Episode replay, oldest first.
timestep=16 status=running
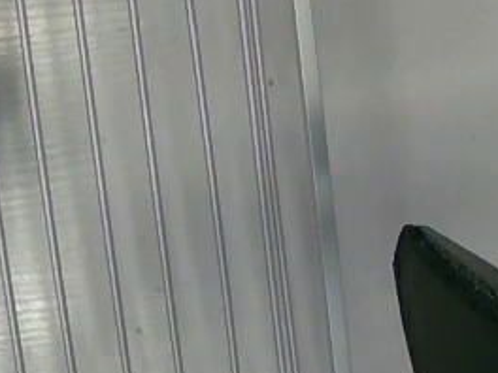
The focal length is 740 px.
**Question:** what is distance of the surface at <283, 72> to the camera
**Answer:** ~372 mm

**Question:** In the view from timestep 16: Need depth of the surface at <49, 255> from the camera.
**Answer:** ~369 mm

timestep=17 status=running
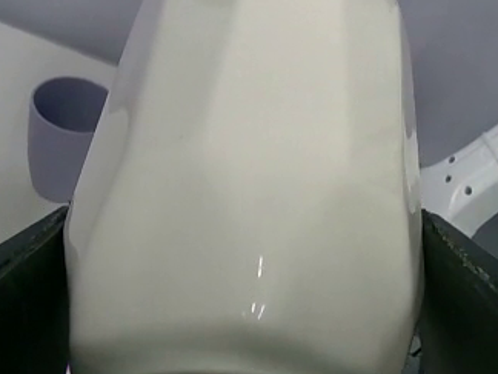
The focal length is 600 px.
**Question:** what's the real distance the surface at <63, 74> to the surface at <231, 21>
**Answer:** ~642 mm

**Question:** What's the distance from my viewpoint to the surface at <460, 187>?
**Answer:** ~498 mm

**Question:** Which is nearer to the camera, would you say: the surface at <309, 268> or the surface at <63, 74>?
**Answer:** The surface at <309, 268>

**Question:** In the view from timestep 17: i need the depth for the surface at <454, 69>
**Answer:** ~758 mm

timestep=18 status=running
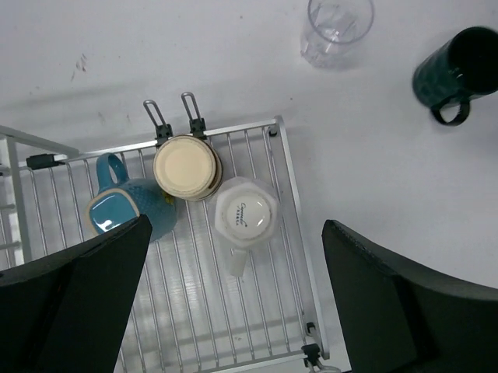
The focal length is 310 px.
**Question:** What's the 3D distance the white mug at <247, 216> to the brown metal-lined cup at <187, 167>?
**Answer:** ~82 mm

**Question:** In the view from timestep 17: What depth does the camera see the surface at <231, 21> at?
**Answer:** ~127 mm

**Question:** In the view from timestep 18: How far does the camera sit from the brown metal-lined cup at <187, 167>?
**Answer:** ~314 mm

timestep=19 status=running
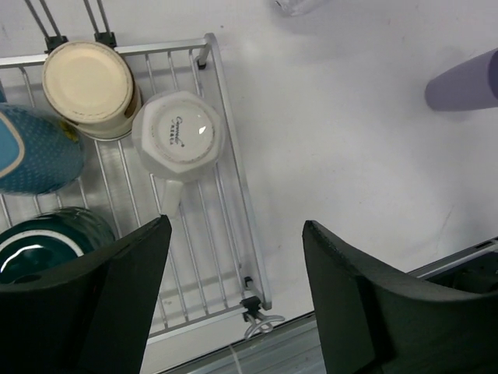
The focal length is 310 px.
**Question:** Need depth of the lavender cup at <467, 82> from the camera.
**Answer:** ~417 mm

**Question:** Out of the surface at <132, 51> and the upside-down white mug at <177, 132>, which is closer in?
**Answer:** The upside-down white mug at <177, 132>

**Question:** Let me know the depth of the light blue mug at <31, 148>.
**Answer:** ~215 mm

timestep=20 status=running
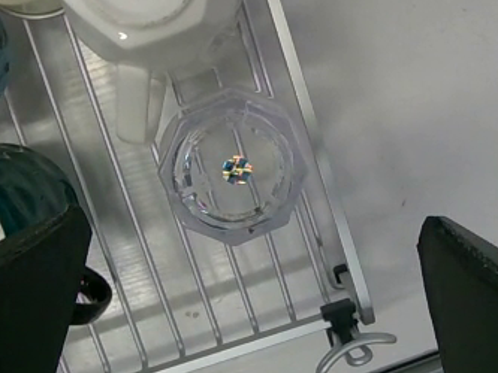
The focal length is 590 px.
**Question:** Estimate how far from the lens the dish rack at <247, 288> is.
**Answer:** ~411 mm

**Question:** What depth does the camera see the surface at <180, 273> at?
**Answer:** ~407 mm

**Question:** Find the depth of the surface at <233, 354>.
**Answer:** ~344 mm

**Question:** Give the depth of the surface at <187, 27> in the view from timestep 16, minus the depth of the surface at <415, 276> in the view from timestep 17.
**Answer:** 249 mm

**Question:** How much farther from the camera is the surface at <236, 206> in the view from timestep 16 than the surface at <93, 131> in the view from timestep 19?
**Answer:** 104 mm

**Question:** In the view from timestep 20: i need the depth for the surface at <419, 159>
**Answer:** ~403 mm

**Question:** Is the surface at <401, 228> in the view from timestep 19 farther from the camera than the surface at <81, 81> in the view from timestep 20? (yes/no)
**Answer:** Yes

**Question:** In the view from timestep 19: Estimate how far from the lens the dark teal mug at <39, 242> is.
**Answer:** ~230 mm

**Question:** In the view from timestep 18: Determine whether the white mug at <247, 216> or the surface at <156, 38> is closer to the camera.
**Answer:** The white mug at <247, 216>

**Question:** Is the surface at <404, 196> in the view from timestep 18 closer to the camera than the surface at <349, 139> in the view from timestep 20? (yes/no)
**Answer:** No

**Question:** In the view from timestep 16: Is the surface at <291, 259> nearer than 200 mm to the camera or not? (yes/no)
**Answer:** No

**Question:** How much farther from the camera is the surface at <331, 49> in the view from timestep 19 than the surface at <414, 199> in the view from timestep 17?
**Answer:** 320 mm

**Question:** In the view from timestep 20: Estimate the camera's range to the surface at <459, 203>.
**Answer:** ~409 mm

